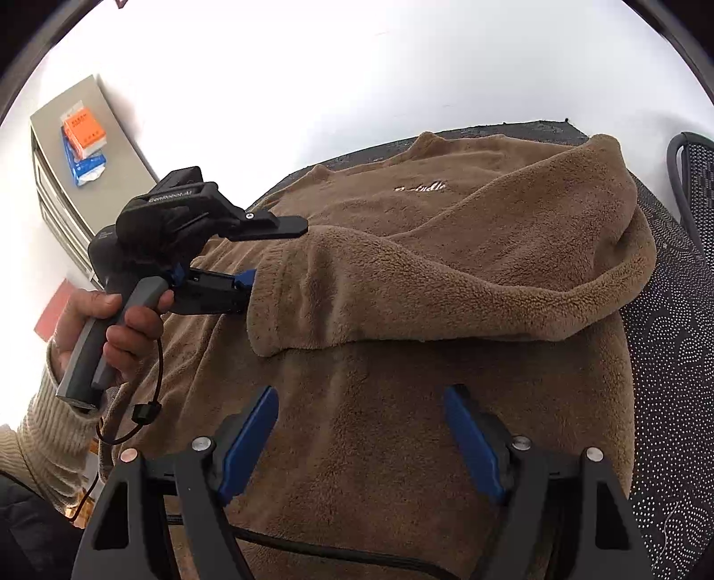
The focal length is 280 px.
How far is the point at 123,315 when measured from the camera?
0.13m

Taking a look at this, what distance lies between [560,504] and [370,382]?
0.11 m

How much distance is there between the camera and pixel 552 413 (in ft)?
0.30

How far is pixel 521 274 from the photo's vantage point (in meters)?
0.14

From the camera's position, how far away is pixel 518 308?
0.332 feet

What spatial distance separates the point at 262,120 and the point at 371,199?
620 mm

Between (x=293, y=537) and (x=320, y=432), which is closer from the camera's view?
(x=293, y=537)

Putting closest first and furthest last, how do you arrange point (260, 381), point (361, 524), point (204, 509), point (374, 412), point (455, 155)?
point (204, 509), point (361, 524), point (374, 412), point (260, 381), point (455, 155)

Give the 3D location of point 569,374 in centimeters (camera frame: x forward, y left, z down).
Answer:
(9.8, -9.6, 2.8)

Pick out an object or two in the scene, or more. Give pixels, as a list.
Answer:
- grey cabinet (72,179)
- black dotted cloth (670,357)

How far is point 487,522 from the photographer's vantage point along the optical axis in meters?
0.07

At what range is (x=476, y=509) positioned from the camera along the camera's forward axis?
0.263 feet

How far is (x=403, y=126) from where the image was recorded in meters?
0.55

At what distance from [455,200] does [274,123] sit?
0.68 m

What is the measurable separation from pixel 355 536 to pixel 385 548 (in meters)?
0.01

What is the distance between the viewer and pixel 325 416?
5.46 inches

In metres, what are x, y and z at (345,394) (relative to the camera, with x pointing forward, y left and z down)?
(0.144, 0.008, 0.044)

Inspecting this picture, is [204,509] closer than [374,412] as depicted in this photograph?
Yes
